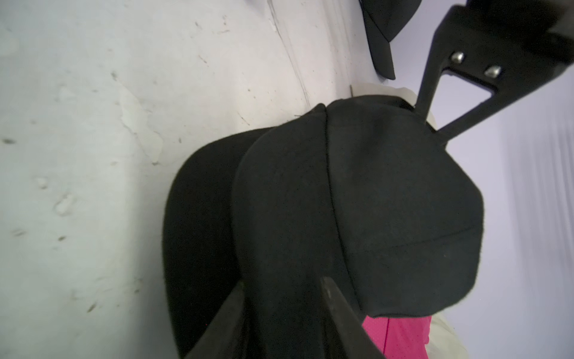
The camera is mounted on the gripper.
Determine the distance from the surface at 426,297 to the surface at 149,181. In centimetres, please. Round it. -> 18 centimeters.
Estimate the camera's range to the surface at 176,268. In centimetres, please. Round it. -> 10 centimeters.
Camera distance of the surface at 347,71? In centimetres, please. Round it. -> 31 centimeters.
